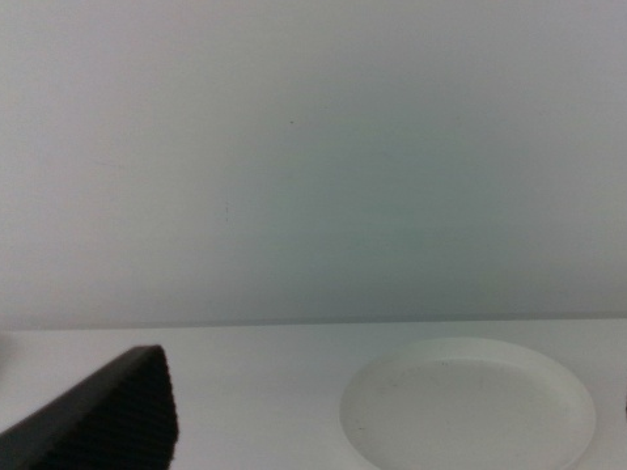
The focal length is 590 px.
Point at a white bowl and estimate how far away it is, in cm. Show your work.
Position in the image: (467, 405)
Edges: (340, 403), (592, 403)
Size in the image = 592 - 340 = 252 px
True size ~ 19.7 cm
Depth = focal length * true size / size in the image = 590 * 19.7 / 252 = 46.1 cm
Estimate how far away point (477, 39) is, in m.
0.570
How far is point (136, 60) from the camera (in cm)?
59.1
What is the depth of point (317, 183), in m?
0.626
